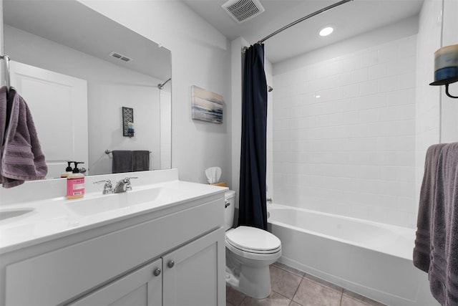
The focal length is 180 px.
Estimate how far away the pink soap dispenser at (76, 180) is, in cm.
91.2
